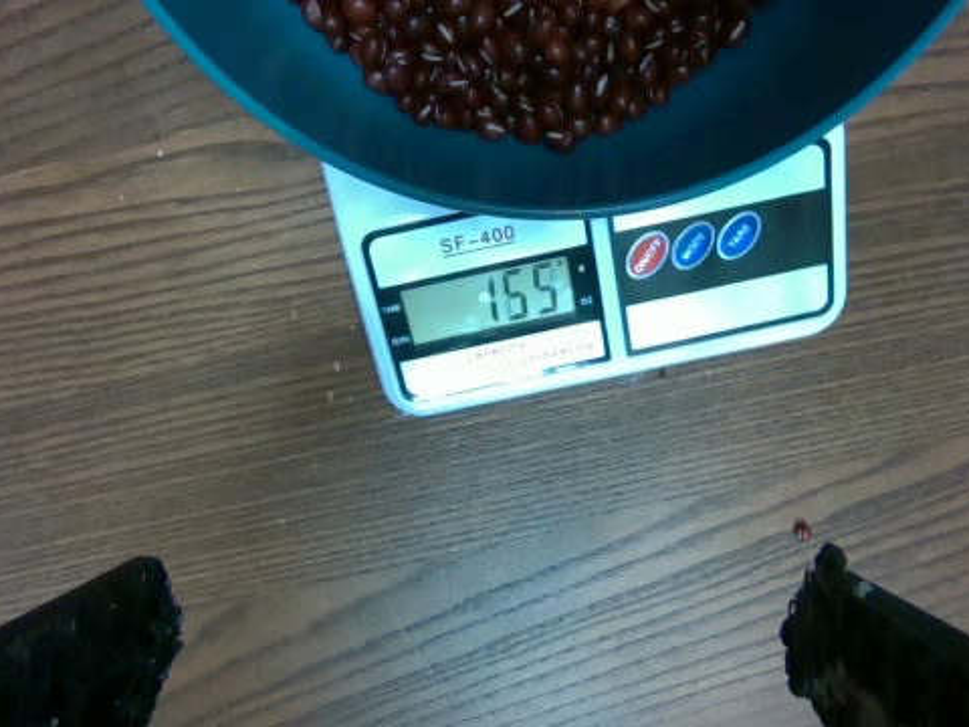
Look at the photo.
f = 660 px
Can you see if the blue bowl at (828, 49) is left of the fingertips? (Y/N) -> N
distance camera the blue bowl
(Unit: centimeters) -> 13.4
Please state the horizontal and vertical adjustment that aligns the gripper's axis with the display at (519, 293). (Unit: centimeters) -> right by 0.7, up by 0.2
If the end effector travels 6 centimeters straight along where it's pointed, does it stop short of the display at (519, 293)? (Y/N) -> Y
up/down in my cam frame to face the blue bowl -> up
